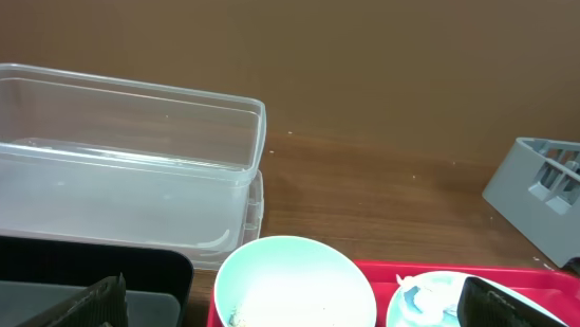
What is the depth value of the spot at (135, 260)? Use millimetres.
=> 270 mm
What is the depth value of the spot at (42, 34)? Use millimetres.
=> 520 mm
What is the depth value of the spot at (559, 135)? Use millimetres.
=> 651 mm
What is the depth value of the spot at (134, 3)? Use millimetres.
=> 507 mm
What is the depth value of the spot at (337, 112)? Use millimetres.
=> 605 mm
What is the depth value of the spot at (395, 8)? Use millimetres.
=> 527 mm
